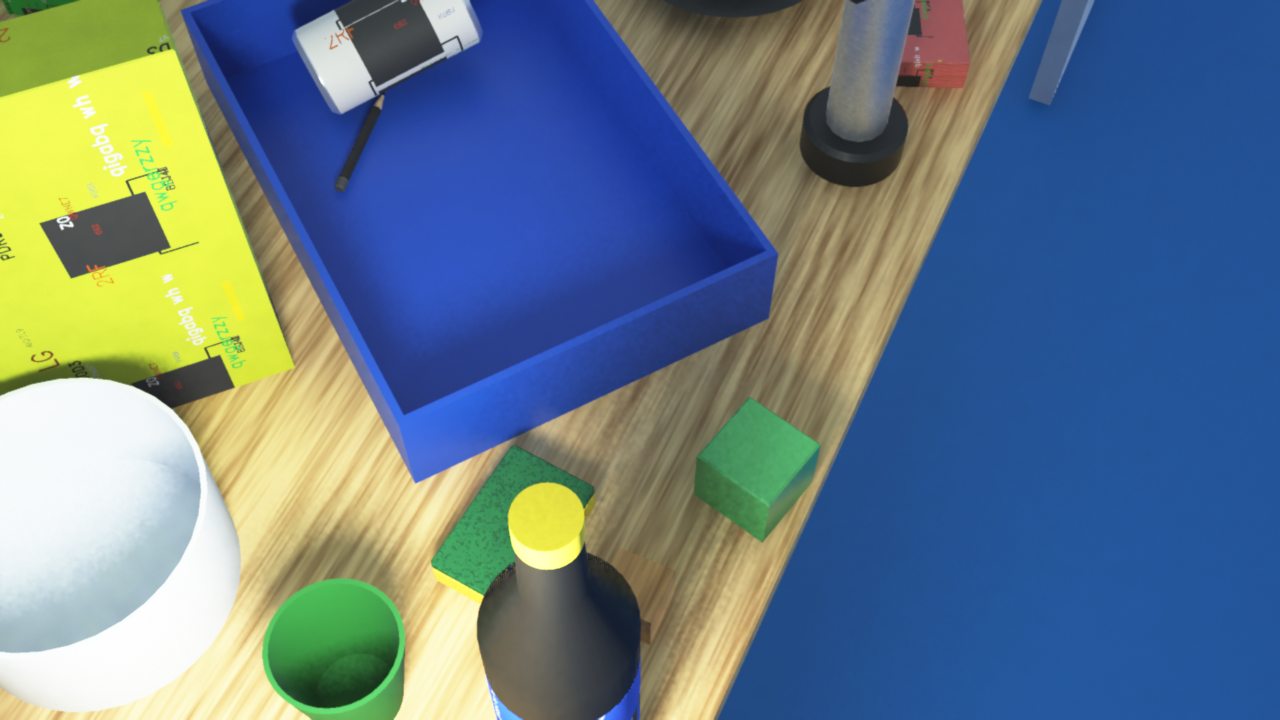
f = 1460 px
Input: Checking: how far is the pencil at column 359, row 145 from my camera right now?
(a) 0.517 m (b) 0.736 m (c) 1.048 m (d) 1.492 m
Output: (c) 1.048 m
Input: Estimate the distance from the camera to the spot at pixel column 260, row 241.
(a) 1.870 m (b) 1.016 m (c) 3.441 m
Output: (b) 1.016 m
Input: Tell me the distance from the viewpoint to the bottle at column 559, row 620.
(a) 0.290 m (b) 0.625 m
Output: (b) 0.625 m
